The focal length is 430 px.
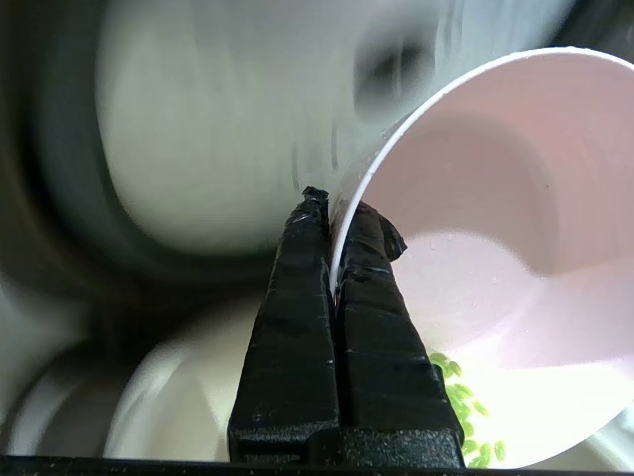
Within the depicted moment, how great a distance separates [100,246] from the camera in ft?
0.58

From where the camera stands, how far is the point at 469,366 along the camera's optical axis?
18.2 cm

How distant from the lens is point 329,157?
22.2cm

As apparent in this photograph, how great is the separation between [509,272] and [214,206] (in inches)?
5.10

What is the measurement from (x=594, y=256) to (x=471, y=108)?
7.8 cm

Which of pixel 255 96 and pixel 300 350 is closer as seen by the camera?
pixel 300 350

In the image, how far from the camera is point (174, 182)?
171 mm

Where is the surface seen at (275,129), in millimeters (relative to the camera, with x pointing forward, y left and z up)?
(179, 18, 45)

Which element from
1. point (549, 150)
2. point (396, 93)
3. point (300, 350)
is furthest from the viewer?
point (396, 93)

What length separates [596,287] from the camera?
0.17 metres

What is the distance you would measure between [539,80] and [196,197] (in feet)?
0.44

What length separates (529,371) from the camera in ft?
0.57

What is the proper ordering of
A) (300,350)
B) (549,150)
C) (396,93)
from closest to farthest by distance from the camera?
1. (300,350)
2. (549,150)
3. (396,93)

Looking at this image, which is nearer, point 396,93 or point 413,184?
point 413,184

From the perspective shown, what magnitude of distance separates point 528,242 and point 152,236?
0.517 feet

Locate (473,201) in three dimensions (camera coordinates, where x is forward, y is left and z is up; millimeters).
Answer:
(164, -57, 13)

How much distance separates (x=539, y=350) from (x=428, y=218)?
71 millimetres

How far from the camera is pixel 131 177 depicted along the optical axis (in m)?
0.16

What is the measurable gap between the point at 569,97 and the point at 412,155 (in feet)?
0.16

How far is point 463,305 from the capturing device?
178 millimetres

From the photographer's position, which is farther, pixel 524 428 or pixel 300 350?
pixel 524 428

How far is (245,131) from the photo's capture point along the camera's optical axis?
0.553 feet

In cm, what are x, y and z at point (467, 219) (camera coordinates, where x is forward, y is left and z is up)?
(16.6, -5.6, 0.7)
